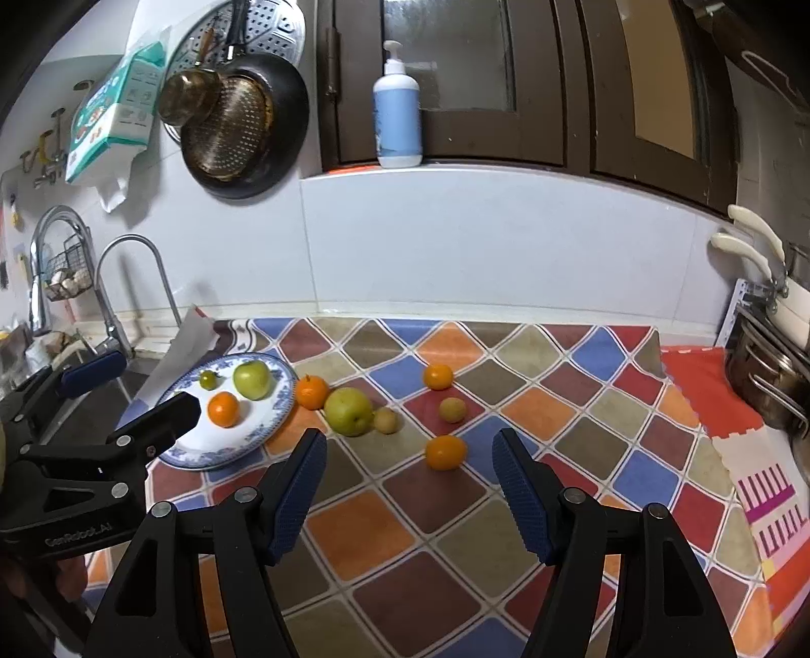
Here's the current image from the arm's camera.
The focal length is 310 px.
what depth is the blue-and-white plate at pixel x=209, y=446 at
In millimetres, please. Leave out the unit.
286
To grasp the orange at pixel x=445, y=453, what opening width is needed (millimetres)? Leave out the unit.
37
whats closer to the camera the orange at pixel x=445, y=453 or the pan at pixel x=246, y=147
orange
